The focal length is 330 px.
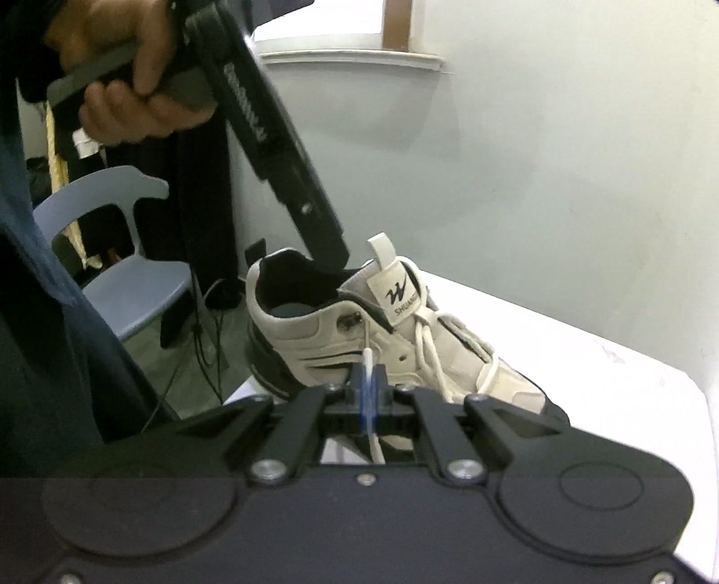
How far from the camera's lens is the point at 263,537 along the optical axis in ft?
0.13

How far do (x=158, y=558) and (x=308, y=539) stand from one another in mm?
24

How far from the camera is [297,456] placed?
0.06 meters

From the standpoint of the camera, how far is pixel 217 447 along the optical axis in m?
0.06

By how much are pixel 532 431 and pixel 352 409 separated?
52 millimetres

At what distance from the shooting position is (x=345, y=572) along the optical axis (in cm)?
3.4

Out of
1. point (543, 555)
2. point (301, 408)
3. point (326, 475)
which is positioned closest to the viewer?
point (543, 555)

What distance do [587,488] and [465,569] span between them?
0.03 meters

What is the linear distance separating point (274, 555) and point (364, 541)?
0.01 m

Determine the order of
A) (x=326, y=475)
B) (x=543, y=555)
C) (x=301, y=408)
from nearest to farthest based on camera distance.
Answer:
(x=543, y=555) < (x=326, y=475) < (x=301, y=408)

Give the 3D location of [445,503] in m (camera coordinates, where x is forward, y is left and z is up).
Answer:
(0.047, -0.013, -0.032)

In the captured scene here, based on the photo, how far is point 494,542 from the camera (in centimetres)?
3.7

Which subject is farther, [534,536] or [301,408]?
[301,408]

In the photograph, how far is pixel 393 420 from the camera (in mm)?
95

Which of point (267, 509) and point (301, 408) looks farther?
point (301, 408)

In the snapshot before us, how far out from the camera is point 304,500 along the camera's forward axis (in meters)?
0.05

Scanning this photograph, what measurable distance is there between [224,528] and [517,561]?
0.142ft

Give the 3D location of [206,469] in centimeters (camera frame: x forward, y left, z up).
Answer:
(5.2, 3.0, -3.1)

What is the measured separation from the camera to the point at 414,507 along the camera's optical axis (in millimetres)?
46

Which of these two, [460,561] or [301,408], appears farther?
[301,408]

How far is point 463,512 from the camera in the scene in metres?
0.04

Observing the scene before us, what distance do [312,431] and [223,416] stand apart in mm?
24

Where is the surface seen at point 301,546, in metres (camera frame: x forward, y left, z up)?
(0.038, 0.009, -0.034)
